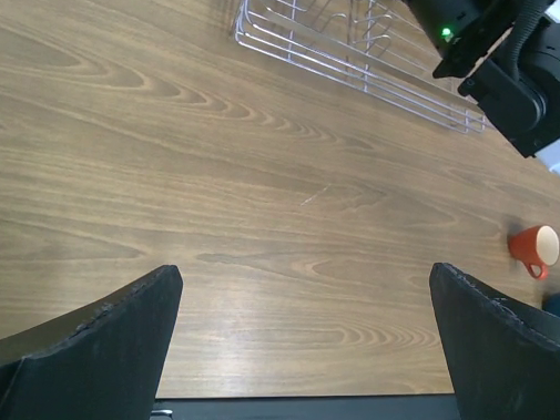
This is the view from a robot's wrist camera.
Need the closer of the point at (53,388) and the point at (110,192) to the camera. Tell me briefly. The point at (53,388), by the look of it.
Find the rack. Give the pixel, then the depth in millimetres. (328,45), 549 millimetres
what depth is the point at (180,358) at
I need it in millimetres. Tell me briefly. Approximately 416 millimetres.
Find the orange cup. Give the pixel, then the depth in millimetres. (536,247), 624 millimetres
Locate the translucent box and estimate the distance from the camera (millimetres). I can't spot any translucent box.
